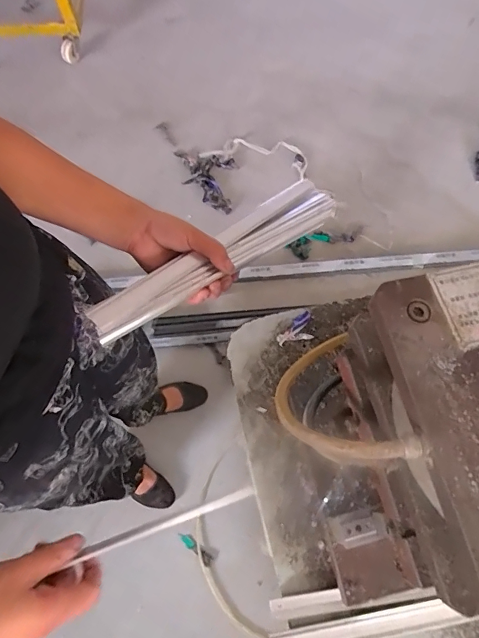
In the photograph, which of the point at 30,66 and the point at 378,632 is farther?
the point at 30,66

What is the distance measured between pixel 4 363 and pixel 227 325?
3.641ft

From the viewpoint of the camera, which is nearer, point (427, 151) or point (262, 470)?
point (262, 470)

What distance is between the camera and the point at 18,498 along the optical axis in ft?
1.780

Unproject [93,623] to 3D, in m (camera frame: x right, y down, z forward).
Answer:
(-0.402, 0.838, 1.172)

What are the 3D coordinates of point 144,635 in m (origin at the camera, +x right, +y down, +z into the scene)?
(-0.261, 0.871, 1.172)

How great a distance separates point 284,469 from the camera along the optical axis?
51.4 centimetres

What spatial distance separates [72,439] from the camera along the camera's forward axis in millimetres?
573

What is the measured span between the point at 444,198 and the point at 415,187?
128mm

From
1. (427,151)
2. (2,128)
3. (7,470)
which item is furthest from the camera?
(427,151)

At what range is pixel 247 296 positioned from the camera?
1509 millimetres

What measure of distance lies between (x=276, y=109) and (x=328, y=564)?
6.597 ft

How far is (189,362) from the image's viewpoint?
1.464m

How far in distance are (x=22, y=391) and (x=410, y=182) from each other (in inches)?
70.22

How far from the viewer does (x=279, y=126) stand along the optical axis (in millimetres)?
1984

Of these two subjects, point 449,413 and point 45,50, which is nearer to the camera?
point 449,413

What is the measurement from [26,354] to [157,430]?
3.709ft

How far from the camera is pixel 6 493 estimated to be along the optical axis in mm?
512

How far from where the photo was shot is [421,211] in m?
1.748

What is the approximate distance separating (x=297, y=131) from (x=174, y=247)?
1653mm

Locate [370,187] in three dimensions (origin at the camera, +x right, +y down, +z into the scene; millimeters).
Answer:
(553, -555, 1793)

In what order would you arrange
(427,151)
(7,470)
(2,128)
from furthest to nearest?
(427,151)
(7,470)
(2,128)

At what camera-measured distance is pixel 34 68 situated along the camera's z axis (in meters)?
1.953
